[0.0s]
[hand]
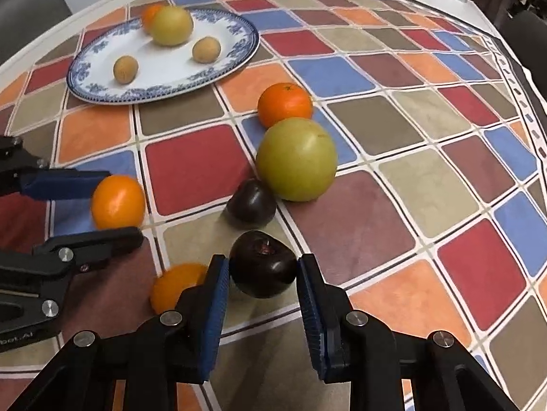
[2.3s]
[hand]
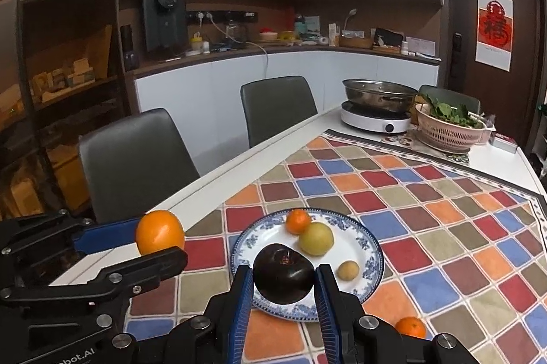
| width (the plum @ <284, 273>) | 2.9 centimeters. |
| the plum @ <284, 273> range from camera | 11.0 centimeters. |
